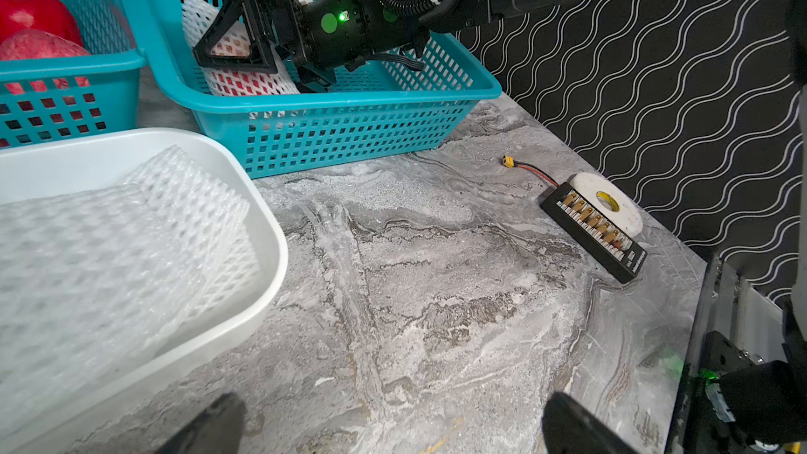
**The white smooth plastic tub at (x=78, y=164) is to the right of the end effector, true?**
nope

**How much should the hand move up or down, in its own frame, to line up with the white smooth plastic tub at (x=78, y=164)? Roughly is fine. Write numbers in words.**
up thirty-three millimetres

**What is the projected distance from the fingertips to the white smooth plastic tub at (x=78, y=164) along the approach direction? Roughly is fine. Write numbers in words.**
one hundred forty-seven millimetres

